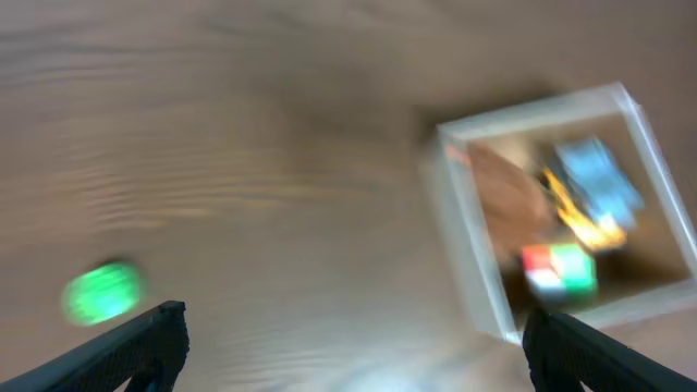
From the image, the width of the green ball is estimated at 5.3 cm.
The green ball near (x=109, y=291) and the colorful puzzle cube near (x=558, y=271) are 44.5 cm apart.
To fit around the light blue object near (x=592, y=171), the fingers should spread 4.6 cm.
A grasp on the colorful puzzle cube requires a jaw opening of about 6.7 cm.
